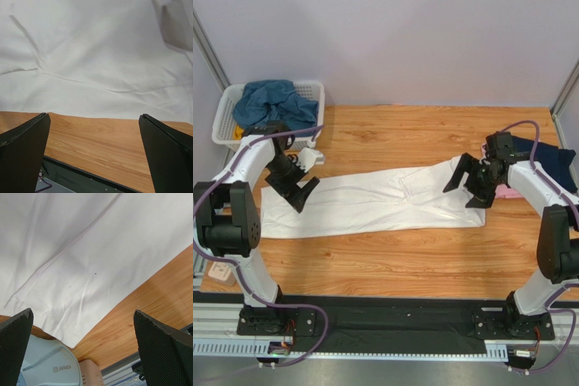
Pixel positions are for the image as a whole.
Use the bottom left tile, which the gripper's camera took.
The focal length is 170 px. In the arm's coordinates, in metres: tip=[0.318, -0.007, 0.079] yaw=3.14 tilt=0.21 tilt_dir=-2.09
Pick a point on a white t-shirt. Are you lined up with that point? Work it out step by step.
White t-shirt: at (70, 253)
Spot straight below the gripper: (76, 269)
Error right in the picture ≈ -0.007 m
Error up in the picture ≈ 0.021 m
Picture right, in the arm's axes = (cos(yaw), sin(yaw)) = (cos(3.14), sin(3.14)) = (-1.000, 0.002)
Picture up, in the arm's axes = (-sin(yaw), cos(yaw)) = (-0.002, -1.000)
Move = error right × picture right + error up × picture up = -0.007 × (-1.000, 0.002) + 0.021 × (-0.002, -1.000) = (0.007, -0.021) m
New position = tip + move = (0.318, -0.007) + (0.007, -0.021) = (0.325, -0.028) m
Distance to move = √(0.007² + (-0.021)²) = 0.022 m
Lined up (within 0.02 m)? 0.022 ≥ 0.02, so no
